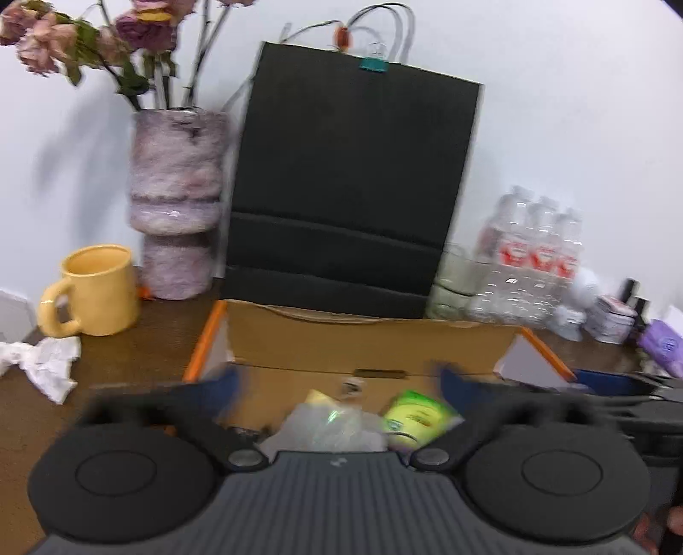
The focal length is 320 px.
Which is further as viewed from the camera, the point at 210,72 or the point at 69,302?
the point at 210,72

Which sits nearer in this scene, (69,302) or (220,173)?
(69,302)

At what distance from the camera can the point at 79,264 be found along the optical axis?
29.1cm

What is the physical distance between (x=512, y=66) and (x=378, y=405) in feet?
1.715

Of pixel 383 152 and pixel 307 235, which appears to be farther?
pixel 307 235

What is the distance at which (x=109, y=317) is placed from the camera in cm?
28.3

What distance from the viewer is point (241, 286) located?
14.54 inches

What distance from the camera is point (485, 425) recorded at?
0.070 m

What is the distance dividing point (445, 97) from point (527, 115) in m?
0.225

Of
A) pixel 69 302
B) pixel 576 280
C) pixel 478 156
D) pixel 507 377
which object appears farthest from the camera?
pixel 576 280

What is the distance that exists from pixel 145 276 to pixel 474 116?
44.9 cm

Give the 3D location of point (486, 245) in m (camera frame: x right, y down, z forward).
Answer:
(0.233, -0.065, 0.469)

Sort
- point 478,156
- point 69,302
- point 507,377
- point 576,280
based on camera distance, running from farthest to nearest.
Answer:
point 576,280 > point 478,156 > point 507,377 > point 69,302

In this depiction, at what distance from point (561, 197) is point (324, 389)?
0.509 metres

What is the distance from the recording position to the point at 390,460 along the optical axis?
2.29 inches

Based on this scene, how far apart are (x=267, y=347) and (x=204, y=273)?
0.577 ft

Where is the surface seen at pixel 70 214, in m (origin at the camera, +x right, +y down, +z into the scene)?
(-0.499, -0.132, 0.422)

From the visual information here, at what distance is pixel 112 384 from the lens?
0.231 m

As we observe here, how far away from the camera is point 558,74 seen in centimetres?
35.7

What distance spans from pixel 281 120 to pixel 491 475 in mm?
346

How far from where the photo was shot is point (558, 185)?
0.445 metres

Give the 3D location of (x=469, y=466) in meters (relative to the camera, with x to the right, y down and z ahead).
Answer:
(0.026, 0.037, 0.053)

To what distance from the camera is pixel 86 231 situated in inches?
17.27
